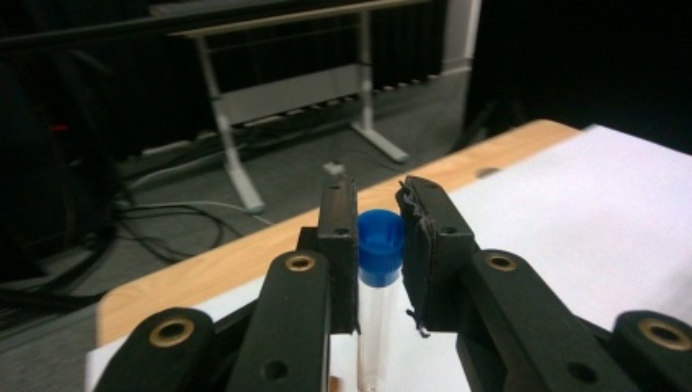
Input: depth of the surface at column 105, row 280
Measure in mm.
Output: Roughly 1230 millimetres from the viewpoint.
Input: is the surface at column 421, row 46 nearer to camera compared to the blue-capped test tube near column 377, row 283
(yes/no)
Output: no
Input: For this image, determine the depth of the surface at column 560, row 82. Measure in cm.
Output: Roughly 116.9 centimetres from the viewpoint.
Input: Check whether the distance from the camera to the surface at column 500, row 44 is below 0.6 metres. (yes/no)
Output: no
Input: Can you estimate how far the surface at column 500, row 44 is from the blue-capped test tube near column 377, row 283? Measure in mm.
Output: About 1485 millimetres, straight-line.
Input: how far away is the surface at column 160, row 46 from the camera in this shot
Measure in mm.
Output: The surface at column 160, row 46 sits about 1732 millimetres away.
